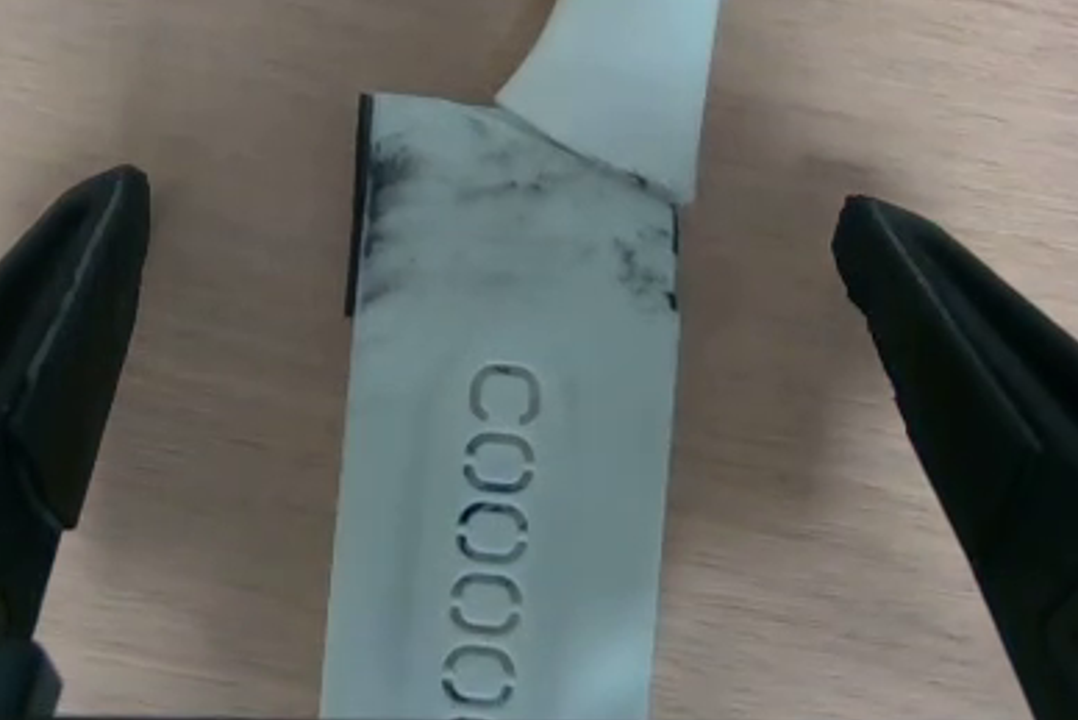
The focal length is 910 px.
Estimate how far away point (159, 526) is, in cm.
12.8
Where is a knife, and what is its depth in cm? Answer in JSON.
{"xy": [523, 195], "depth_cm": 12.3}
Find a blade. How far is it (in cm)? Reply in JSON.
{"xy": [515, 321], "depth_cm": 12.1}
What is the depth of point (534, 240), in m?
0.123
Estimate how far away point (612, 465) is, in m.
0.120
